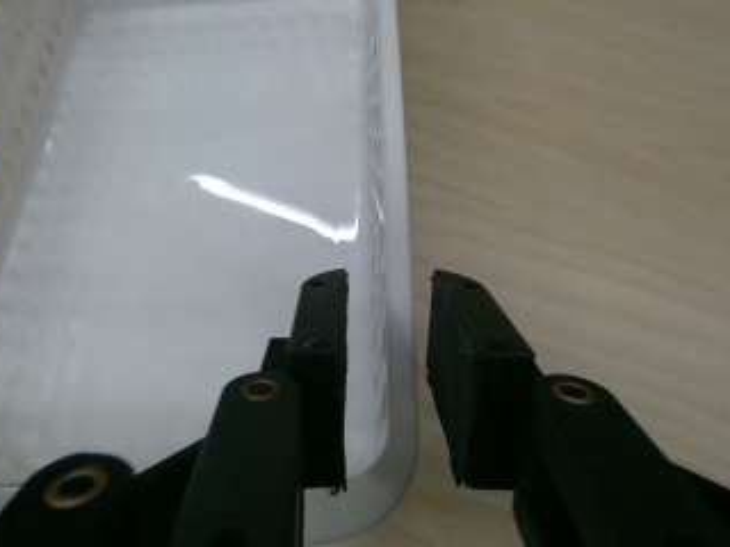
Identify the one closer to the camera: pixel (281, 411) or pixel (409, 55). pixel (281, 411)
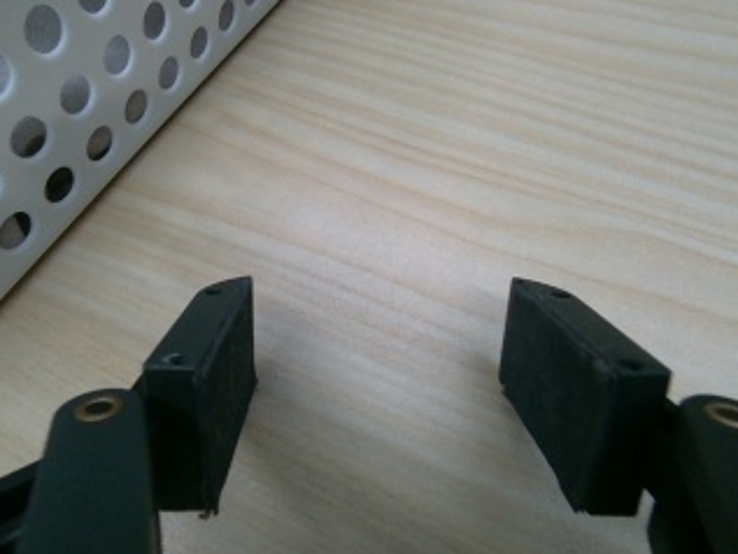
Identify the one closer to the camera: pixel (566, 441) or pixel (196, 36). pixel (566, 441)
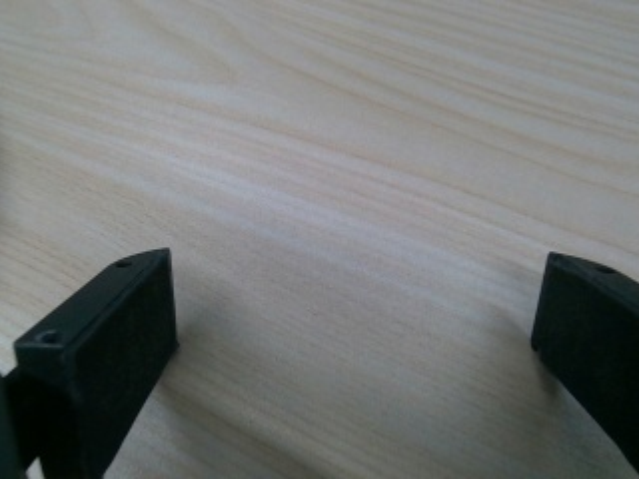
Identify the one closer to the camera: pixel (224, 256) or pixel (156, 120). pixel (224, 256)
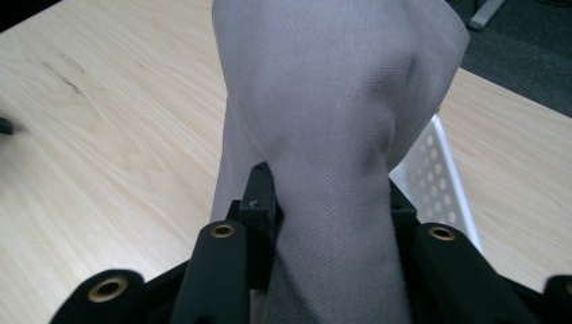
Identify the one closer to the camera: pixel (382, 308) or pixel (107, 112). pixel (382, 308)
